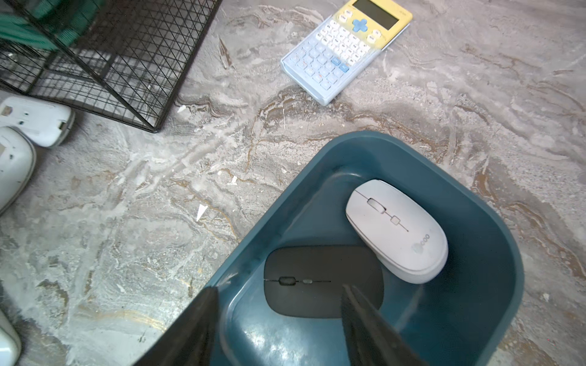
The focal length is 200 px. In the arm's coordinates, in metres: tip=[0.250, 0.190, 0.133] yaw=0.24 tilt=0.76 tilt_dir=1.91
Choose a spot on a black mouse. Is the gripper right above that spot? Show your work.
Black mouse: at (316, 278)
Going straight down, the gripper lands at: (291, 272)
Offset right in the image ≈ 0.023 m
Offset up in the image ≈ -0.004 m
Image right, in the arm's axes = (cos(yaw), sin(yaw)) = (cos(0.24), sin(0.24)) = (0.971, 0.238)
Image up, in the arm's axes = (-sin(yaw), cos(yaw)) = (-0.238, 0.971)
Move = offset right × image right + offset up × image up = 0.023 × (0.971, 0.238) + (-0.004) × (-0.238, 0.971) = (0.023, 0.002) m
New position = tip + move = (0.250, 0.190) + (0.023, 0.002) = (0.273, 0.192) m
Length of the move = √(0.023² + 0.002²) = 0.023 m
Lined up (within 0.02 m)? 0.023 ≥ 0.02, so no
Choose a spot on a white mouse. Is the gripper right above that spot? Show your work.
White mouse: at (396, 231)
Going straight down, the gripper lands at: (291, 272)
Offset right in the image ≈ 0.095 m
Offset up in the image ≈ 0.035 m
Image right, in the arm's axes = (cos(yaw), sin(yaw)) = (cos(0.24), sin(0.24)) = (0.971, 0.238)
Image up, in the arm's axes = (-sin(yaw), cos(yaw)) = (-0.238, 0.971)
Move = offset right × image right + offset up × image up = 0.095 × (0.971, 0.238) + 0.035 × (-0.238, 0.971) = (0.084, 0.057) m
New position = tip + move = (0.250, 0.190) + (0.084, 0.057) = (0.334, 0.247) m
Length of the move = √(0.084² + 0.057²) = 0.102 m
Lined up (within 0.02 m)? 0.102 ≥ 0.02, so no
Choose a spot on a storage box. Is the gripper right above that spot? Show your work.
Storage box: at (481, 203)
Going straight down, the gripper lands at: (291, 272)
Offset right in the image ≈ 0.144 m
Offset up in the image ≈ 0.051 m
Image right, in the arm's axes = (cos(yaw), sin(yaw)) = (cos(0.24), sin(0.24)) = (0.971, 0.238)
Image up, in the arm's axes = (-sin(yaw), cos(yaw)) = (-0.238, 0.971)
Move = offset right × image right + offset up × image up = 0.144 × (0.971, 0.238) + 0.051 × (-0.238, 0.971) = (0.128, 0.084) m
New position = tip + move = (0.250, 0.190) + (0.128, 0.084) = (0.378, 0.274) m
Length of the move = √(0.128² + 0.084²) = 0.153 m
Lined up (within 0.02 m)? 0.153 ≥ 0.02, so no
